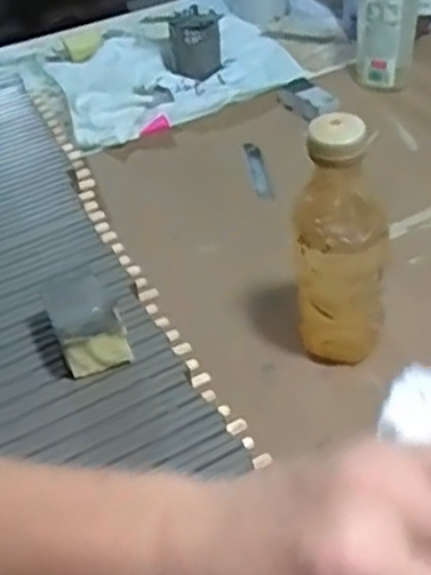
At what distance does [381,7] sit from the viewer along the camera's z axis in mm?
872

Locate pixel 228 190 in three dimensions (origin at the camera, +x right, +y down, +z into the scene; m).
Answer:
(0.014, -0.102, 0.850)

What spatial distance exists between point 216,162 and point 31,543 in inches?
25.04

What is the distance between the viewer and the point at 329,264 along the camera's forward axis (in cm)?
58.3

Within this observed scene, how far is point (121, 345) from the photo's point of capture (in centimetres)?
51.7

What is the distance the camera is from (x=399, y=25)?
87.7cm

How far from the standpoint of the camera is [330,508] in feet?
0.79

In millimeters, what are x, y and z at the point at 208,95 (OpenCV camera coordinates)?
(-7, -228, 965)

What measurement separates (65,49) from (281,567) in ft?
3.11

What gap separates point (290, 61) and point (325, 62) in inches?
1.71

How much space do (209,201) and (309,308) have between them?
10.07 inches

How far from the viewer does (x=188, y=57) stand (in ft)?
3.26

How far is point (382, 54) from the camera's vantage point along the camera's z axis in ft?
3.00

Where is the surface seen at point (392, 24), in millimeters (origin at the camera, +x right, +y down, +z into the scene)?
(194, -287, 877)

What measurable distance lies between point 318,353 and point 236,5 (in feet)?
2.14

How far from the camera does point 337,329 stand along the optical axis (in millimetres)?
624

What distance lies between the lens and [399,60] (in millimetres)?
923
